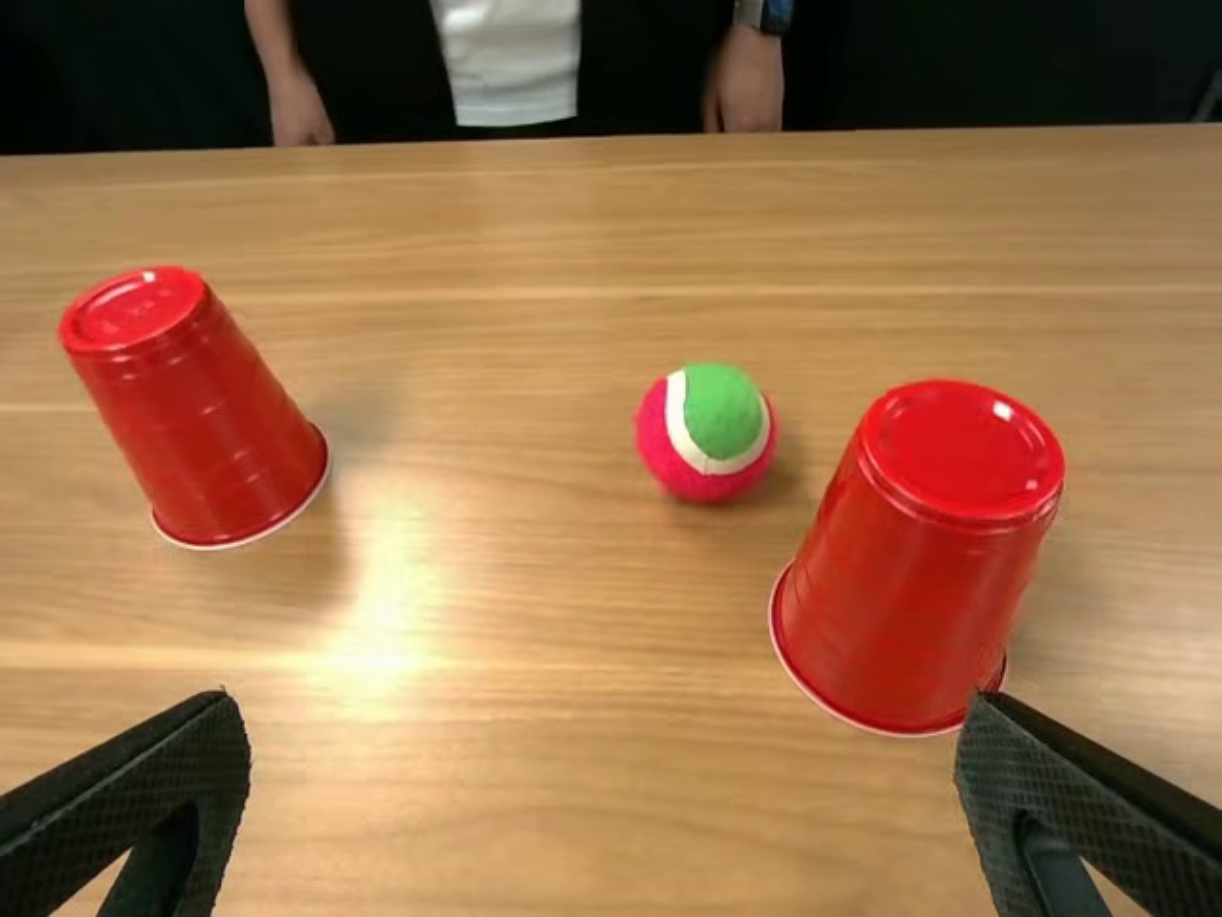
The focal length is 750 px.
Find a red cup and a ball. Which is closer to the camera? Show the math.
Red cup: pixel (902, 587), depth ≈ 24.2 cm
Ball: pixel (707, 425), depth ≈ 32.8 cm
Compare the depths: 24.2 < 32.8
Closer: red cup
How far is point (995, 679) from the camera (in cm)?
29.2
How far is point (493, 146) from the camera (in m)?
0.662
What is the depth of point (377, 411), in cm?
43.5
